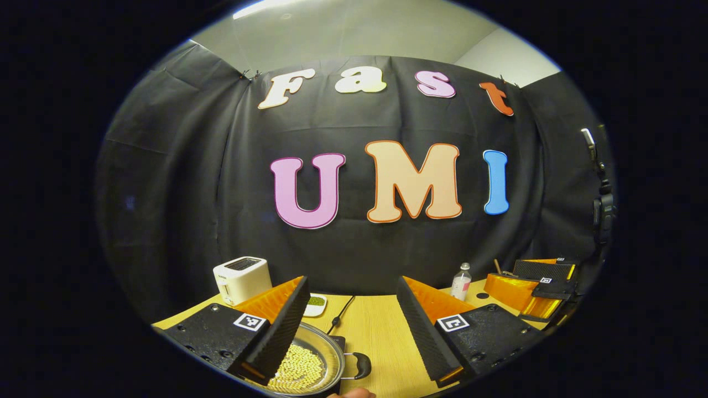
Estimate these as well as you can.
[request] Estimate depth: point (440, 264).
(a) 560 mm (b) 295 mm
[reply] a
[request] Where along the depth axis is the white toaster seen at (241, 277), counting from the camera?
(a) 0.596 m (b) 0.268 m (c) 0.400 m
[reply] c
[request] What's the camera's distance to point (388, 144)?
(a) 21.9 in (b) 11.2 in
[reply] a
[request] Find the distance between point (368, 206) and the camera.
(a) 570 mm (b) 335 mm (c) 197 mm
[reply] a
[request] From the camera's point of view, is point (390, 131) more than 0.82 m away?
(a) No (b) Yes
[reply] a
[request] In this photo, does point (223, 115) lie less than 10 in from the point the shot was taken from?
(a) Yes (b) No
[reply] b
